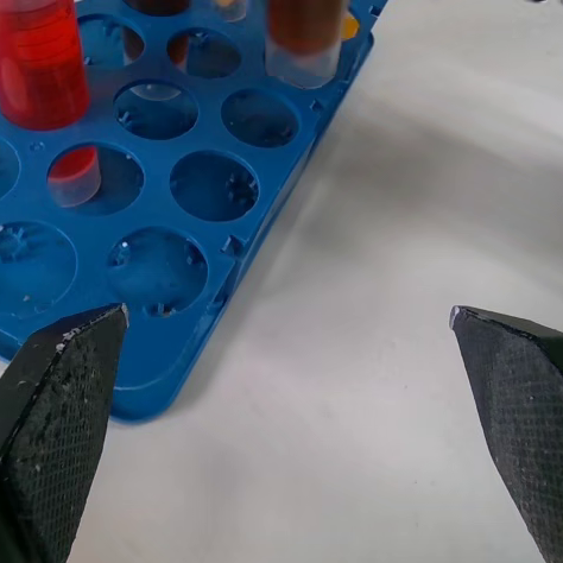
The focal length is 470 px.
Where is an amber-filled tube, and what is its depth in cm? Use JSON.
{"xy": [302, 52], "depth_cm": 16.6}
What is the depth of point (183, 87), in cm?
16.5
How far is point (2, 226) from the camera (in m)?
0.131
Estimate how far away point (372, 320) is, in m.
0.189
